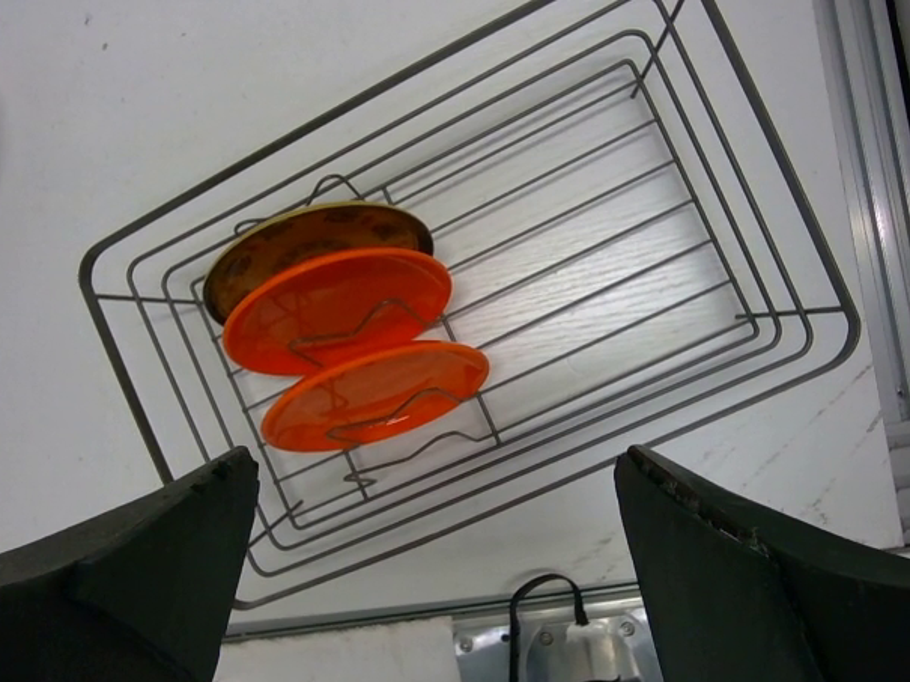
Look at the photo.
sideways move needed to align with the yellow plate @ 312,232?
7.3 cm to the left
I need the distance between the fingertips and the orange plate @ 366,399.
about 21.5 cm
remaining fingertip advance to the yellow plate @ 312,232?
about 20.9 cm
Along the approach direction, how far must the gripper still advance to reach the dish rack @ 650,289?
about 23.8 cm
